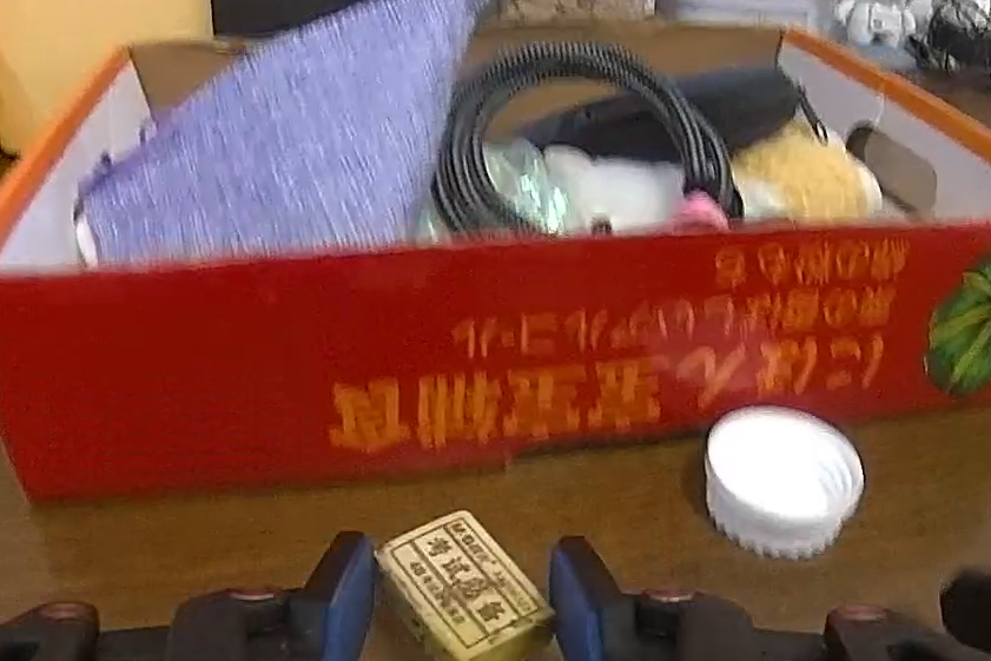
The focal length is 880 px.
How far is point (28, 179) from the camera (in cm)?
23.0
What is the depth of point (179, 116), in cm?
23.6
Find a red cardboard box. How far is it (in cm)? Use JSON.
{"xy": [317, 367], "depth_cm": 20.3}
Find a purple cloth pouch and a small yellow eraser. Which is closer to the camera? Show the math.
Purple cloth pouch: pixel (310, 144), depth: about 22.2 cm
Small yellow eraser: pixel (474, 612), depth: about 14.7 cm
Compare the depths: 14.7 < 22.2
Answer: small yellow eraser
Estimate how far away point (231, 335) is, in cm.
19.5
